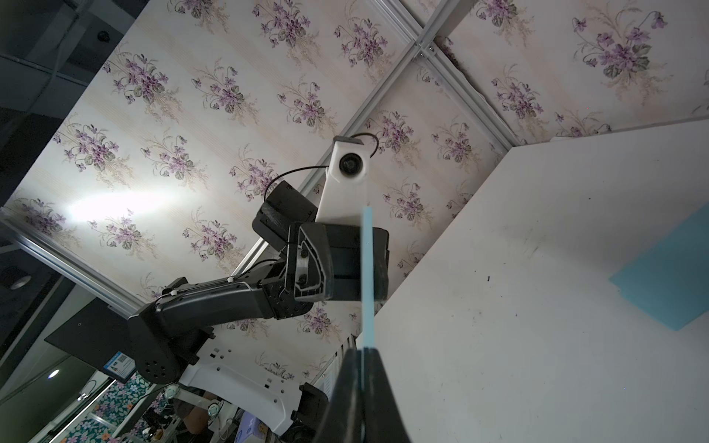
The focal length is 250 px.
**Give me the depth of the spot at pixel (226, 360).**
~41.2 centimetres

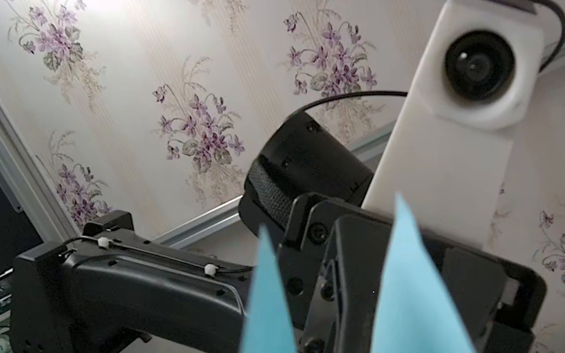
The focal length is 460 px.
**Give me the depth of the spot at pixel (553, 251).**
~62.4 centimetres

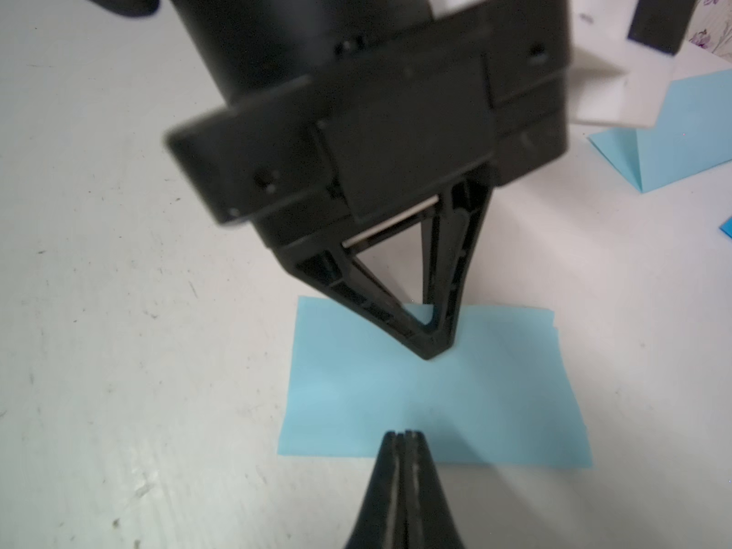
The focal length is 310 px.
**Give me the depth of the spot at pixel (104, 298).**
~14.9 centimetres

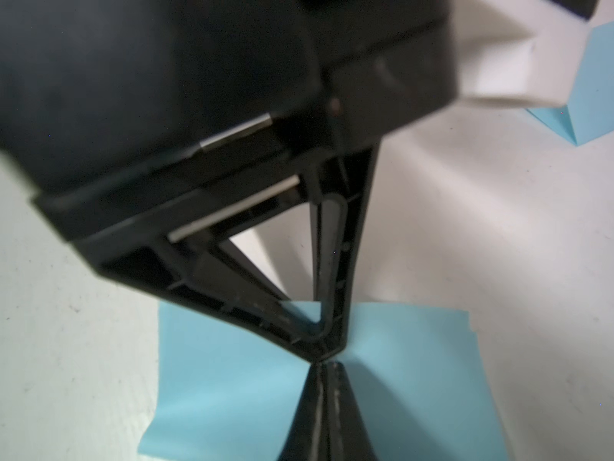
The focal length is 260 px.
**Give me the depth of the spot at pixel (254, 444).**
~9.1 centimetres

